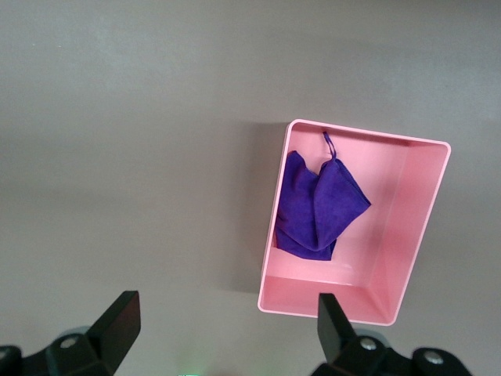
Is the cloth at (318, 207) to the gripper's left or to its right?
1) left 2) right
2

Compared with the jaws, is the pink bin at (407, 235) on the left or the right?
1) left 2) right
2

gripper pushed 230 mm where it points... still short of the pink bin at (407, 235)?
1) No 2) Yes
2

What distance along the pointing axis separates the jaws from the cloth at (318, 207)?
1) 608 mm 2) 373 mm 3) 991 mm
2

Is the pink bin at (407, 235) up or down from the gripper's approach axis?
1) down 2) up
1

